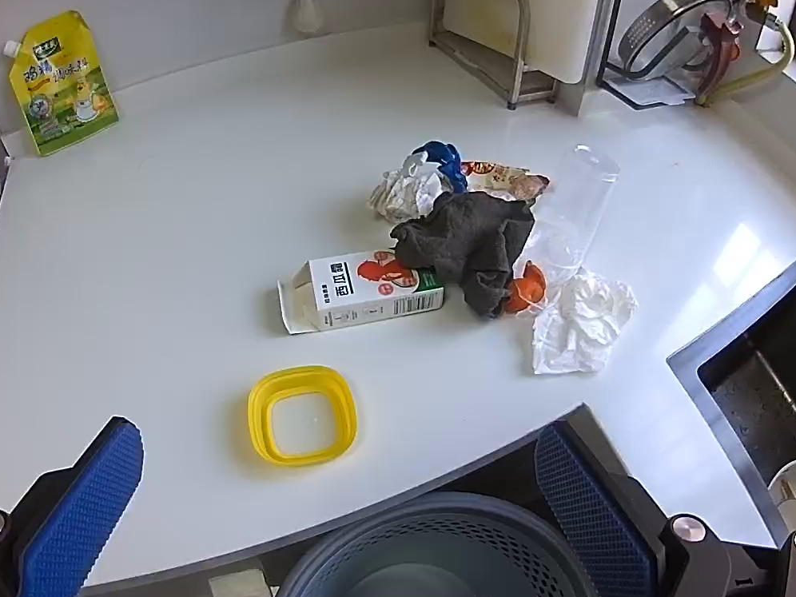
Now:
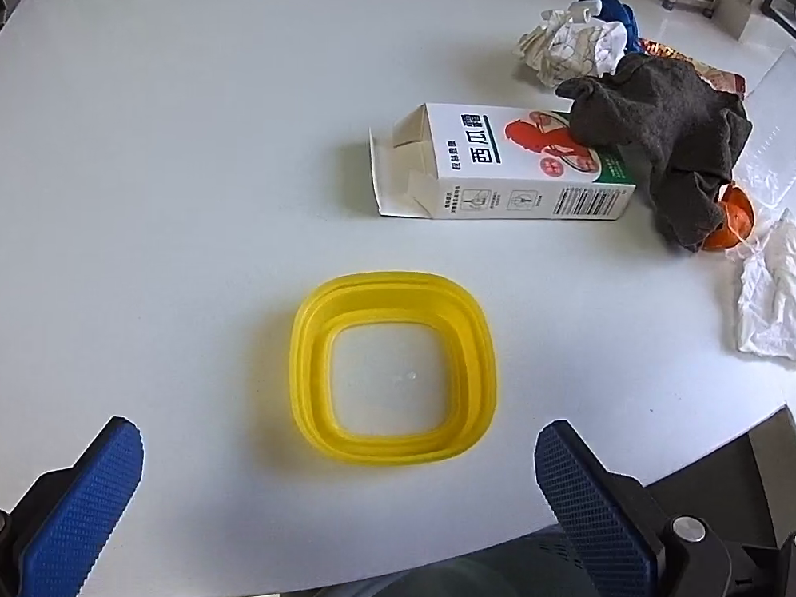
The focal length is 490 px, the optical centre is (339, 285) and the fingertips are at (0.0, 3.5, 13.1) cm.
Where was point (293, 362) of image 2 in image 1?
[251, 422]
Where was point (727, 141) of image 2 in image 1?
[503, 245]
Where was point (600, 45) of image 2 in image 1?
[420, 193]
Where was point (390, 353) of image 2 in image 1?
[304, 410]
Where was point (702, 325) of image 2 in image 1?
[505, 362]
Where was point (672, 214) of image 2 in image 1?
[472, 299]
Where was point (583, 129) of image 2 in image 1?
[404, 260]
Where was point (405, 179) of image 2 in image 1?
[301, 310]
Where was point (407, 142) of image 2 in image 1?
[301, 285]
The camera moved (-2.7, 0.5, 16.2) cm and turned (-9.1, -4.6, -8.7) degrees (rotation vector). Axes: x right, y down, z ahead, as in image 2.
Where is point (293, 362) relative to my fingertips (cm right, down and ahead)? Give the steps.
In image 1: (251, 422)
Lens distortion: too large to triangulate
Estimated depth ≈ 16.9 cm
Right of the camera = (x − centre x) × depth ÷ focal length = (293 − 339) × 16.9 ÷ 490 = -1.6 cm
Down from the camera = (y − centre y) × depth ÷ focal length = (362 − 285) × 16.9 ÷ 490 = 2.7 cm
Offset = (right, down, depth) − fingertips = (-1.6, 2.7, 16.9) − (0.0, 3.5, 13.1) = (-1.6, -0.8, 3.8) cm
Would closing now pinch that exact spot? no
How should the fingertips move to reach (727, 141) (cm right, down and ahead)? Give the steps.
In image 1: (503, 245)
Lens distortion: too large to triangulate
Estimated depth ≈ 17.0 cm
Right of the camera ≈ 18.3 cm
Down from the camera ≈ -6.8 cm
Offset = (right, down, depth) − fingertips = (18.3, -6.8, 17.0) − (0.0, 3.5, 13.1) = (18.3, -10.3, 3.9) cm
Would closing now pinch that exact spot? no
